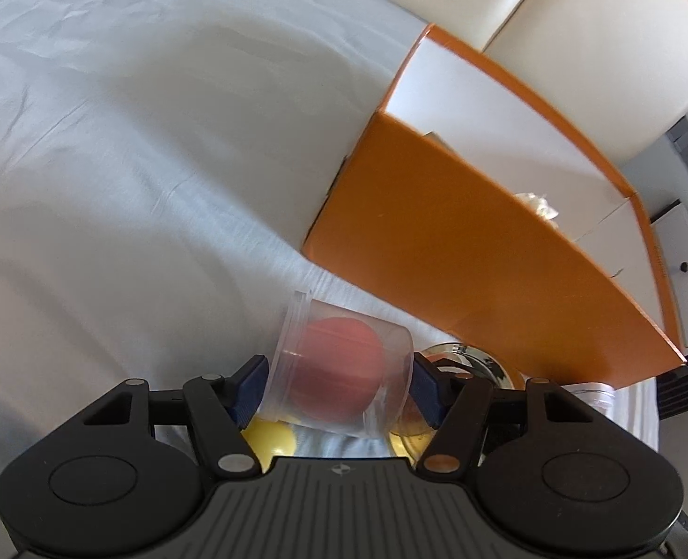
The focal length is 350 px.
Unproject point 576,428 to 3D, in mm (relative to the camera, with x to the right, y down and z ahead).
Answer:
(54, 34, 62)

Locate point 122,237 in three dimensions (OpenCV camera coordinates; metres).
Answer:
(-0.124, -0.024, 0.167)

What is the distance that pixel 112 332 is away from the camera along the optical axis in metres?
0.145

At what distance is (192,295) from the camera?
0.564 feet

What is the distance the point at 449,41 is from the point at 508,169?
0.494ft

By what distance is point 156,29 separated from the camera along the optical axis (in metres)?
0.264

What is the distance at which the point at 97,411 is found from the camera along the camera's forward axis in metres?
0.069

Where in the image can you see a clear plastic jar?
(339, 368)

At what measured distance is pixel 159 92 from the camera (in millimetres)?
226

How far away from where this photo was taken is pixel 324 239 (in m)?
0.195

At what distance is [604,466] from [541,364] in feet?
0.657

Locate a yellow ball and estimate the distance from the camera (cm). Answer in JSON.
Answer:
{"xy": [271, 439], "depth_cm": 13.5}

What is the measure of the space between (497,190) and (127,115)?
250mm

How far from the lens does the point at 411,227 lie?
0.163 m

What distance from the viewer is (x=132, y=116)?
0.205 metres

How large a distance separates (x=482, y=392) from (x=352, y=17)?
565 millimetres

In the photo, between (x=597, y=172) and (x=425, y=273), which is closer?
(x=425, y=273)

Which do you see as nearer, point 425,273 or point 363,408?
point 363,408

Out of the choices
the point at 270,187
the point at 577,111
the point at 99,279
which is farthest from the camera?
the point at 577,111
